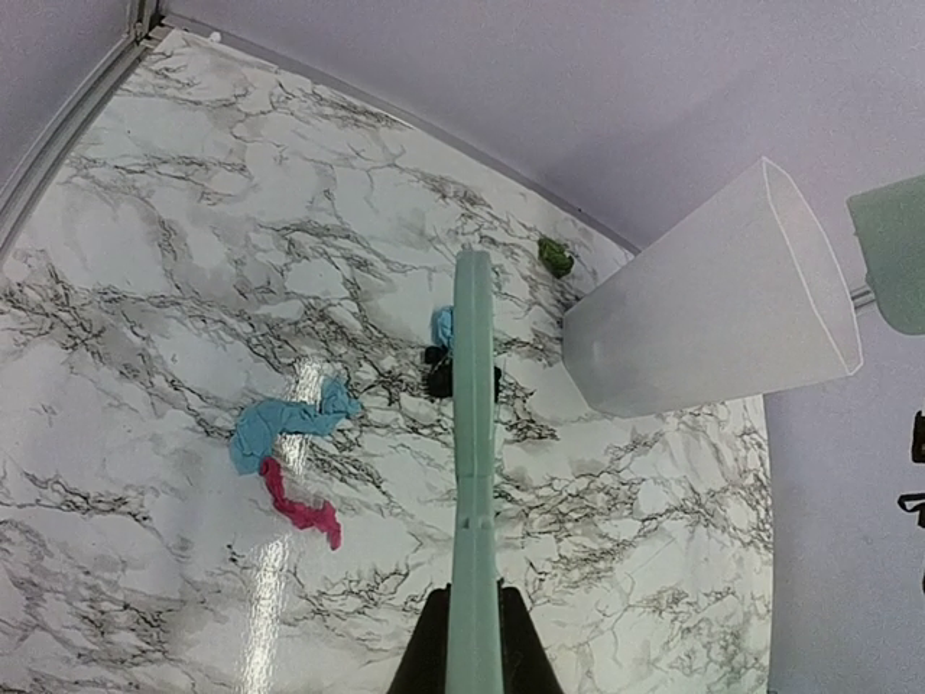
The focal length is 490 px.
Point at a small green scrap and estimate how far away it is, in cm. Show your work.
Position in the image: (554, 256)
Opposite edges: (542, 239), (567, 274)
Size in the image = √((567 − 542)² + (274 − 239)²) = 43 px
True size ≈ 5.3 cm
Distance = focal length × true size / size in the image = 490 × 5.3 / 43 = 60.4 cm
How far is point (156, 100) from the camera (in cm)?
36.3
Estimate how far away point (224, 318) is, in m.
0.35
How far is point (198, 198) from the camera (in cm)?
36.7
